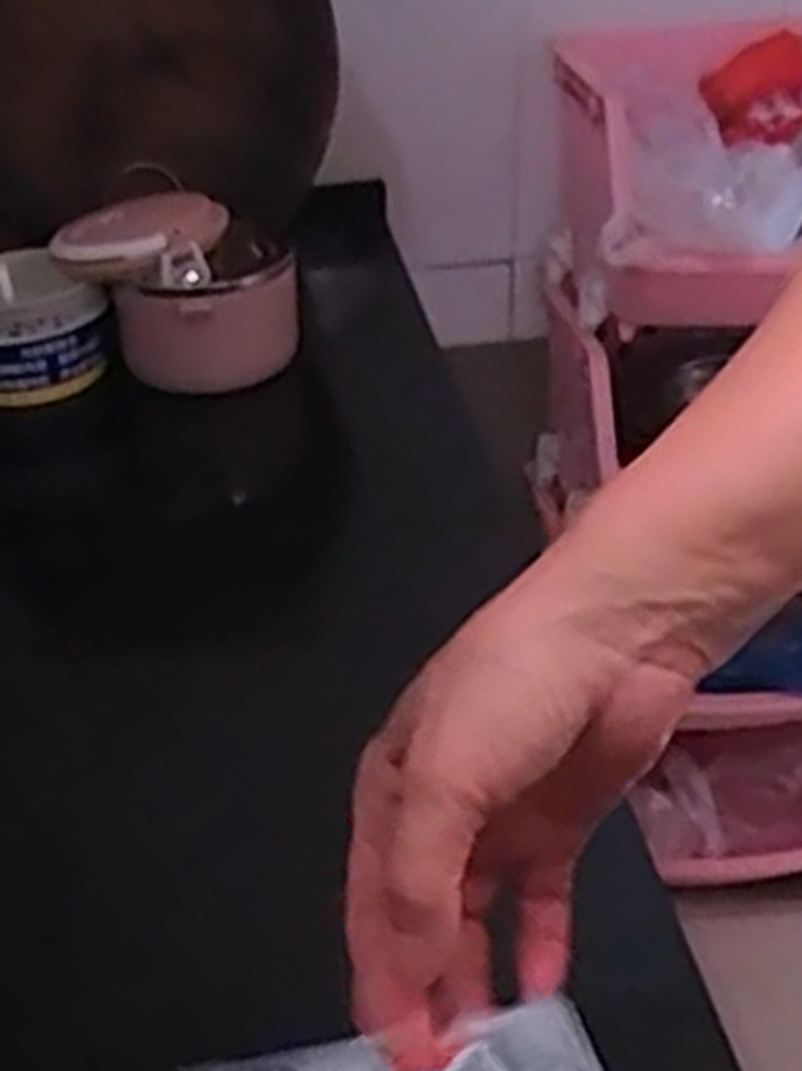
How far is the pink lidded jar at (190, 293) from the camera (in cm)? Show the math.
Edges: (52, 259), (295, 259)
Actual span ≈ 19.3 cm
Apparent span = 295 - 52 = 243 px
Focal length ≈ 1340 px
Depth = focal length × actual span / apparent span = 1340 × 19.3 / 243 = 106.4 cm
